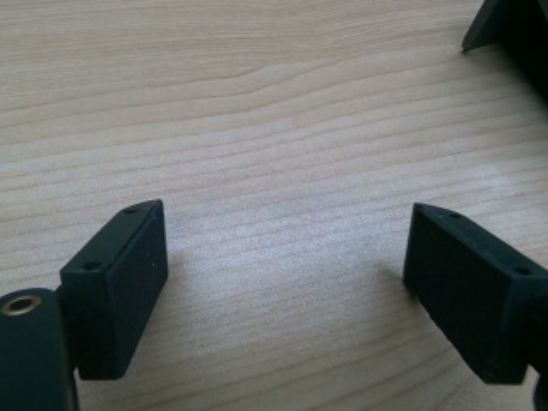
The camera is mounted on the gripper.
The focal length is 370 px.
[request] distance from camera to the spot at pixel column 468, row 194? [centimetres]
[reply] 12.6
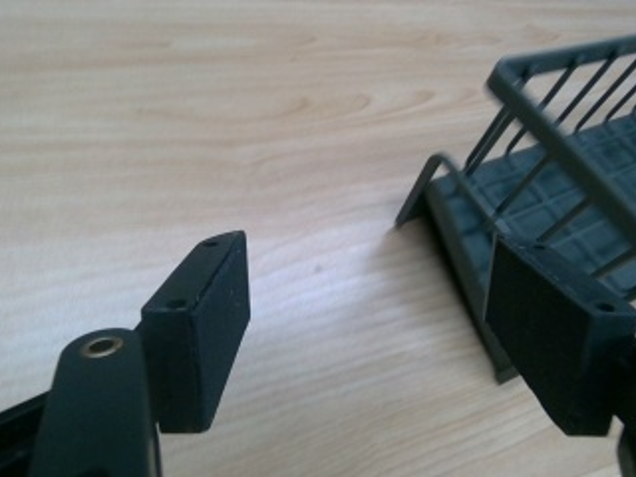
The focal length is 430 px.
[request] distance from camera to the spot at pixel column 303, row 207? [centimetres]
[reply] 22.7
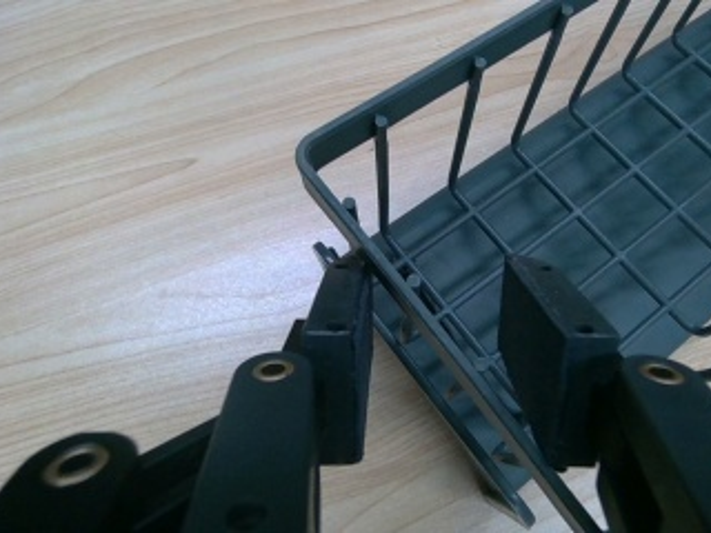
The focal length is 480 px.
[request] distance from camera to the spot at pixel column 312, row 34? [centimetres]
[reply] 24.1
